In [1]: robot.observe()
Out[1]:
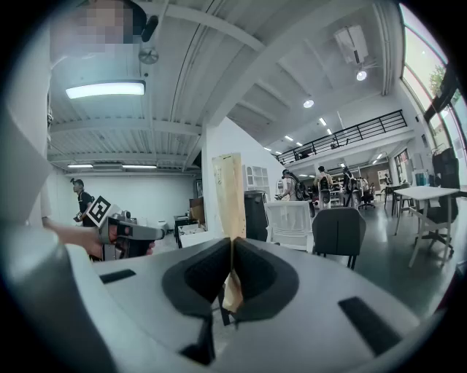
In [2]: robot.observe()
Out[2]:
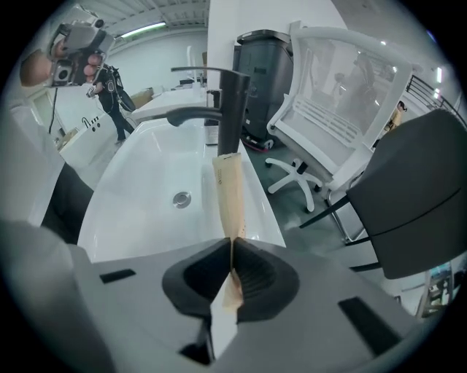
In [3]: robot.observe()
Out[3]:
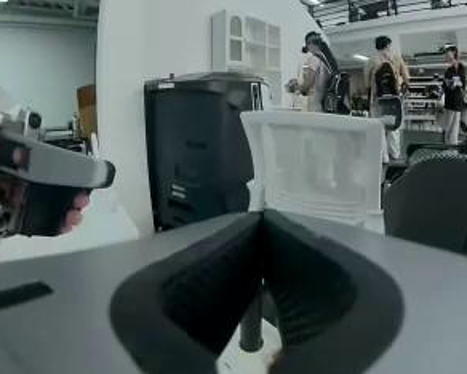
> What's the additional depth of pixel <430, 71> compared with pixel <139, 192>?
Approximately 212 cm.
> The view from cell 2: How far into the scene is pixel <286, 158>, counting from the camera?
It's roughly 102 cm from the lens.
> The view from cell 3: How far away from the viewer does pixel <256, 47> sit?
The camera is 242 cm from pixel <256, 47>.
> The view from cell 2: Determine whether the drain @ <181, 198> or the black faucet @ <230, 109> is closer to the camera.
The nearer one is the black faucet.
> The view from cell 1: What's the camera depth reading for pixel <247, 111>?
The depth is 454 cm.
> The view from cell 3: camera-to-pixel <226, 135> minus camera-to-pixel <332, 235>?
By about 107 cm.
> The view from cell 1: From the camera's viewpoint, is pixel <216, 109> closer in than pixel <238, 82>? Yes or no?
no
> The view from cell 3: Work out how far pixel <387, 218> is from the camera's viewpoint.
Approximately 61 cm.
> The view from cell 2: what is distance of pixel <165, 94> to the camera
Roughly 78 cm from the viewpoint.
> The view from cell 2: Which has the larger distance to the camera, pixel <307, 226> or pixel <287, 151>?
That would be pixel <287, 151>.
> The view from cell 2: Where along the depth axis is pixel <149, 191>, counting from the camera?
32 cm, roughly.
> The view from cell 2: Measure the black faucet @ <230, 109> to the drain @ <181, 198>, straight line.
29 cm
